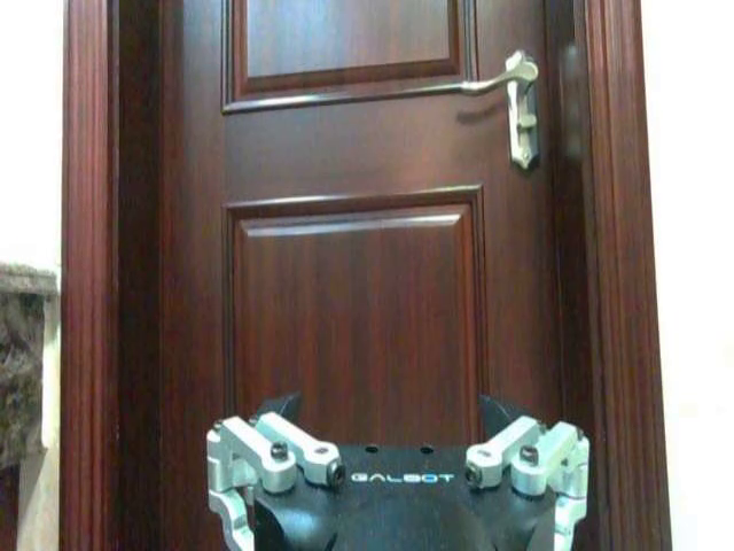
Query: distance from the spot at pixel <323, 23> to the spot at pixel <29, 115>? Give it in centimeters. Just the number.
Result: 48.7
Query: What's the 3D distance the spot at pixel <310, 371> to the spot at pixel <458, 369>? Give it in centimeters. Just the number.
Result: 24.8
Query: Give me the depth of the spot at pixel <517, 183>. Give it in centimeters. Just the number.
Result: 61.7
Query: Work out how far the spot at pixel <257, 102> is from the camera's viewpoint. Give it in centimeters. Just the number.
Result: 66.4
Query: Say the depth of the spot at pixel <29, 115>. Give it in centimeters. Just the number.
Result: 59.2
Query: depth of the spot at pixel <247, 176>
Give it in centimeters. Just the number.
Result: 65.8
